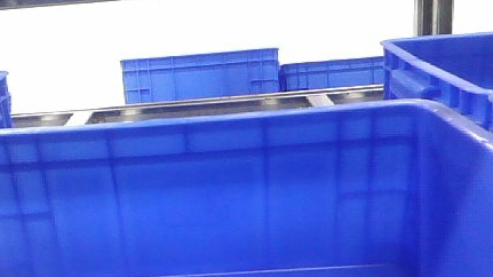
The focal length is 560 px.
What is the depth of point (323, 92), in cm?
119.3
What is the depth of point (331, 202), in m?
0.521
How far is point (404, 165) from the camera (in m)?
0.505
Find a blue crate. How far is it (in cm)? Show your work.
Position in the image: (243, 72)
Endpoints: (124, 82), (278, 69)
Apparent span = √((278 - 124)² + (82 - 69)²) = 155 px
Physical span ≈ 42.7 cm
Distance = focal length × physical span / apparent span = 560 × 42.7 / 155 = 154.3 cm
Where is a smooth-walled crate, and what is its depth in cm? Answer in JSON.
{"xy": [366, 245], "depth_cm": 53.8}
